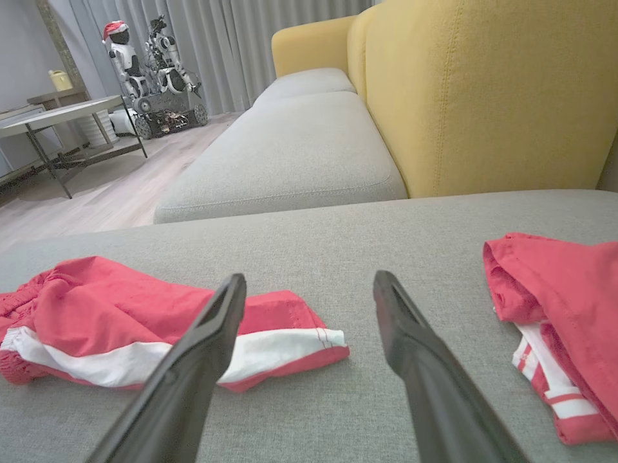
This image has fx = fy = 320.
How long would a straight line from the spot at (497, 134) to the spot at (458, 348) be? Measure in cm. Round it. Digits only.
41
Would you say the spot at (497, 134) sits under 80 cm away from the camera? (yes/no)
yes
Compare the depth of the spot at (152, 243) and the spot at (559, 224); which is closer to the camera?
spot at (559, 224)
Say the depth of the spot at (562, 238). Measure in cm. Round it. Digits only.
33
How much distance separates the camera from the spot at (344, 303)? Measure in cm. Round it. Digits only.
29
